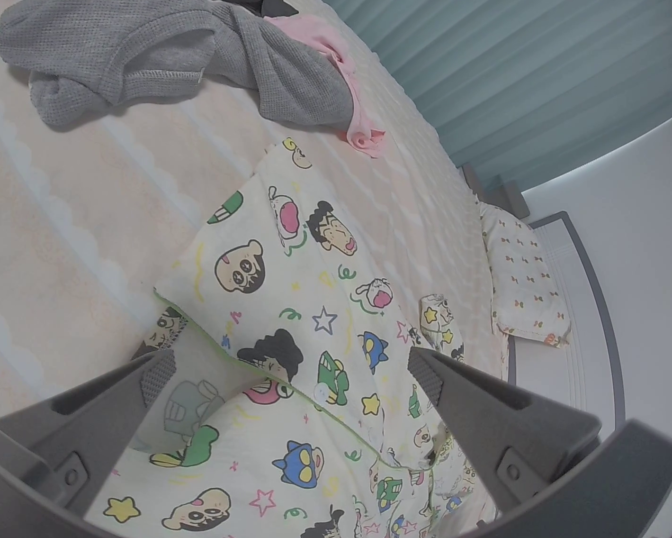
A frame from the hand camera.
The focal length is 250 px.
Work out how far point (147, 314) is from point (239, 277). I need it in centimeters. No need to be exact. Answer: 7 cm
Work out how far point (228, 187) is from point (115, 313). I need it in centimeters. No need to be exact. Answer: 14 cm
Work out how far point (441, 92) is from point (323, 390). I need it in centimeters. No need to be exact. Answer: 146 cm
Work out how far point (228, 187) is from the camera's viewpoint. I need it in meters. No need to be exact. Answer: 0.19 m
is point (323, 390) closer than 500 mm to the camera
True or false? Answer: true
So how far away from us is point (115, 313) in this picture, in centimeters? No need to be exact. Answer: 11 cm
